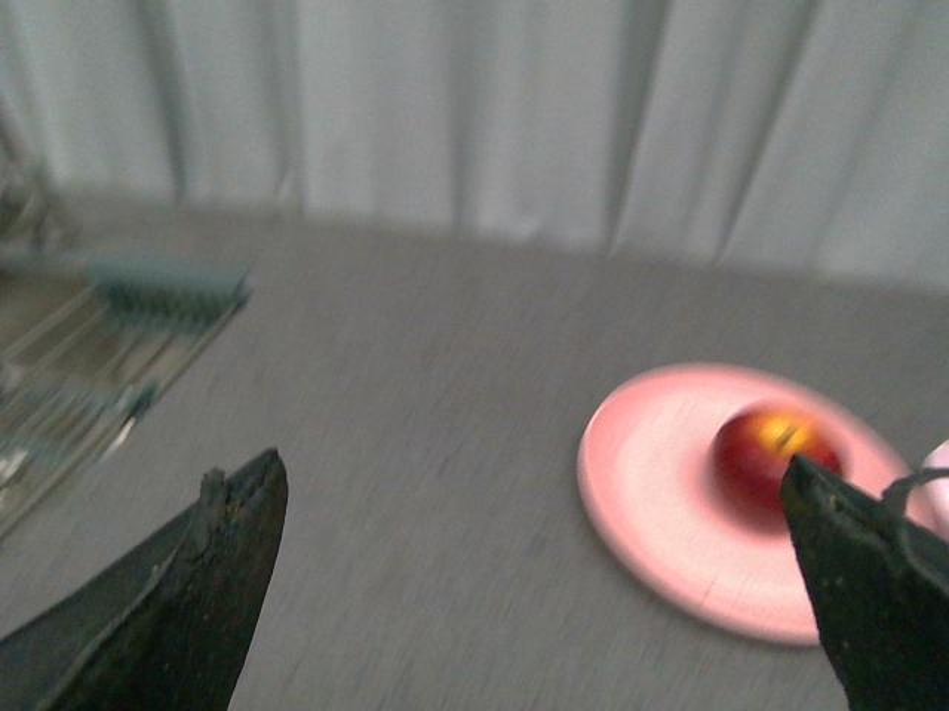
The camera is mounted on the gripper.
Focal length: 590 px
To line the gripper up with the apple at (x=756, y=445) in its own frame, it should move 17 centimetres right and 16 centimetres down.
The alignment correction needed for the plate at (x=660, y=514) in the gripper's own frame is 12 centimetres right and 23 centimetres down.
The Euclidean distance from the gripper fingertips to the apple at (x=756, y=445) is 32 centimetres.
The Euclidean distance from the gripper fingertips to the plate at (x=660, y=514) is 34 centimetres.
